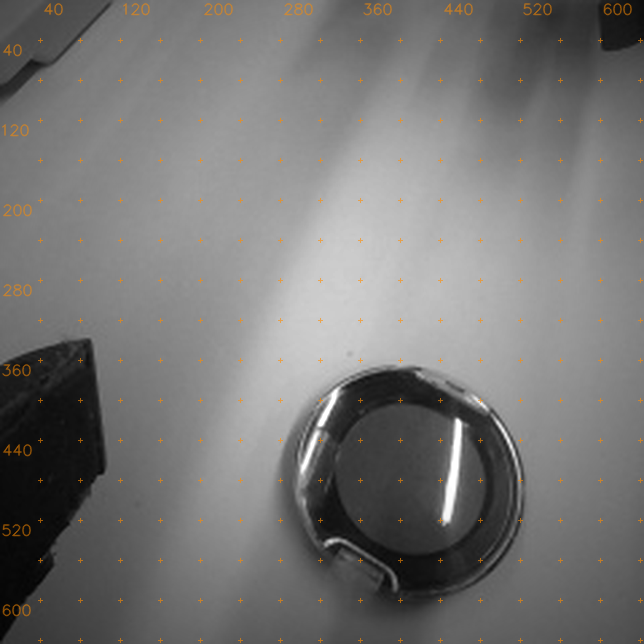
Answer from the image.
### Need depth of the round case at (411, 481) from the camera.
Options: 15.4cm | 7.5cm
15.4cm

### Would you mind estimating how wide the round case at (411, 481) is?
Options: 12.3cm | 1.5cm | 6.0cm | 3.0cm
6.0cm

